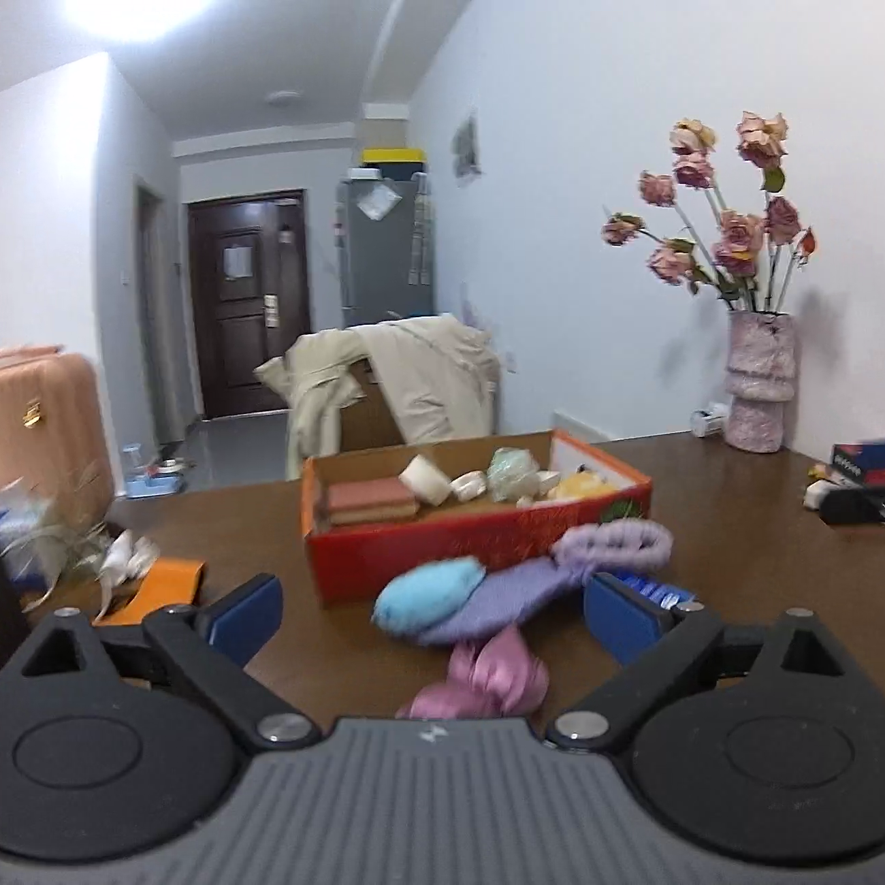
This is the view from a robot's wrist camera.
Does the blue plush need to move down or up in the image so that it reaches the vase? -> up
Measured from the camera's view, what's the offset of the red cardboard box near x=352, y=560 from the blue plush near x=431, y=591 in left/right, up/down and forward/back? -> 2.5 inches left, 0.4 inches up, 2.1 inches forward
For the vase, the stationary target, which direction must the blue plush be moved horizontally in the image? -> right
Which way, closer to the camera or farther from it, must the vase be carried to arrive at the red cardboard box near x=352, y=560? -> closer
